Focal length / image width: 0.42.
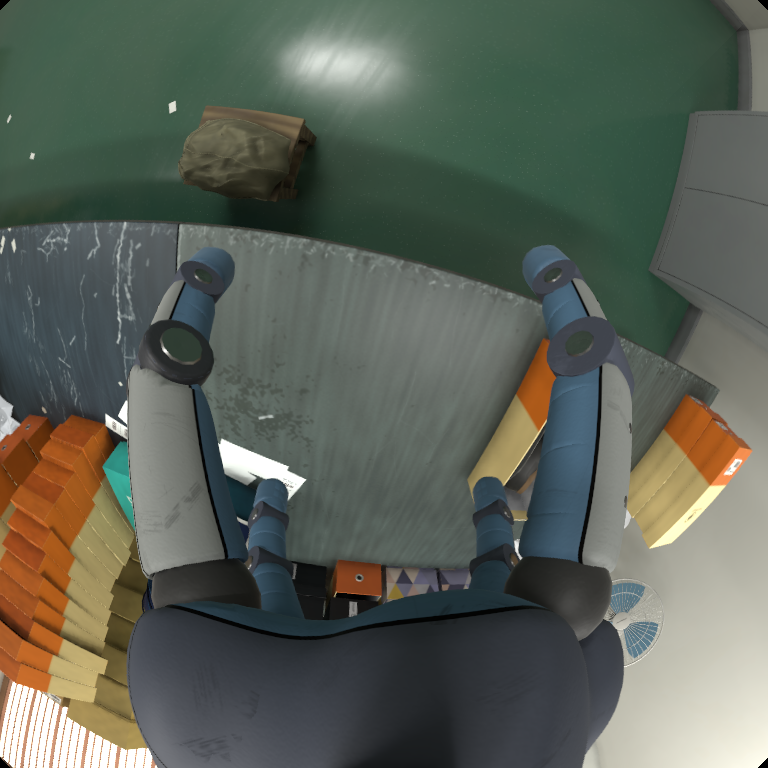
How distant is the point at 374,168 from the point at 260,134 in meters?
0.435

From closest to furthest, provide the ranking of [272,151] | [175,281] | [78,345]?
[175,281]
[78,345]
[272,151]

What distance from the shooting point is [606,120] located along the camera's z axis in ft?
2.392

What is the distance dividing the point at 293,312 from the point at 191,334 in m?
0.333

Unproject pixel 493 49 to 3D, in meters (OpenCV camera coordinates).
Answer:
(0.375, -1.147, 0.630)

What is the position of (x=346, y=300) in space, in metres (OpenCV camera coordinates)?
(-0.045, -0.100, 0.376)

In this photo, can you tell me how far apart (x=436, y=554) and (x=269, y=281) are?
27.26 inches

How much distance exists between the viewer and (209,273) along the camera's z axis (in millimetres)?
86

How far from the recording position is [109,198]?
82.5cm

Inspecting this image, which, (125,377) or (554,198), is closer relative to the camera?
(125,377)

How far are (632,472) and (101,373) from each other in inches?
43.98

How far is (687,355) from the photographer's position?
1.139 meters

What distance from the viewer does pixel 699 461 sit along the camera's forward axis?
0.408 metres

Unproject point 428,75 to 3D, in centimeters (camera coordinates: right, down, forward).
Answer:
(14.6, -101.1, 70.8)

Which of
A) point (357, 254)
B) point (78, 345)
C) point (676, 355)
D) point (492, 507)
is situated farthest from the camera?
point (676, 355)

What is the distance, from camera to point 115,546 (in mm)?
476

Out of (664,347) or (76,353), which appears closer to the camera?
(76,353)

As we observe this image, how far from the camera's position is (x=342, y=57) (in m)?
0.663

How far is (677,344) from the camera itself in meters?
1.201

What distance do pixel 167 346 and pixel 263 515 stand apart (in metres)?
0.112

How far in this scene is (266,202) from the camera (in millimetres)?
935

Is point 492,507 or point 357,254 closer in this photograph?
point 492,507

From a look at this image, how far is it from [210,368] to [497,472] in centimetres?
46.7
